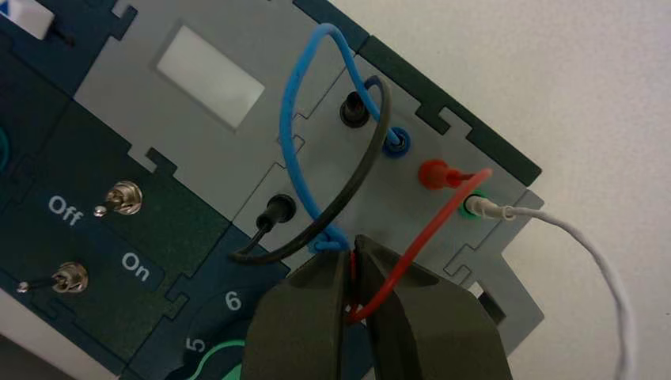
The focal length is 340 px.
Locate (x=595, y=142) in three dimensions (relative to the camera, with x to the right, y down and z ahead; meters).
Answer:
(0.179, -0.033, 0.227)

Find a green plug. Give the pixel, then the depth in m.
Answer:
(475, 205), 0.142 m

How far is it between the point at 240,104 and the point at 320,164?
46mm

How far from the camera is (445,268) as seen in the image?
0.515 feet

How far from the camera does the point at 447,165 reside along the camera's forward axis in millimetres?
150

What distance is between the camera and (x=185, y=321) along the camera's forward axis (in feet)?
0.557

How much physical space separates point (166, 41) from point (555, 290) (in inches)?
11.45

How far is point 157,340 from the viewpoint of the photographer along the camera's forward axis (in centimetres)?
17.2

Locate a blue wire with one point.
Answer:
(286, 104)

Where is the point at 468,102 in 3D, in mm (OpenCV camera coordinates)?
(93, -61, 229)

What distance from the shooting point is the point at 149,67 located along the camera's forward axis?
156 millimetres

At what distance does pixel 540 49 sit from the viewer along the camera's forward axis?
22.2cm

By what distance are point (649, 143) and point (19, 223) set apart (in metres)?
0.380

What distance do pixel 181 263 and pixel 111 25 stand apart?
11.7 centimetres

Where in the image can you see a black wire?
[356, 183]

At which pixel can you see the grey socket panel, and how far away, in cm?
(316,157), 15.5 cm

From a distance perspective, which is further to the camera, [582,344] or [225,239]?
[582,344]

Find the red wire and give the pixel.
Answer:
(418, 237)

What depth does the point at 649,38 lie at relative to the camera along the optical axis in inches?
8.52

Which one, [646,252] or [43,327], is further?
[43,327]

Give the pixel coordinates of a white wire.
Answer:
(585, 245)

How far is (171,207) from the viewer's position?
6.43 inches

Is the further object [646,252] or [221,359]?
[646,252]
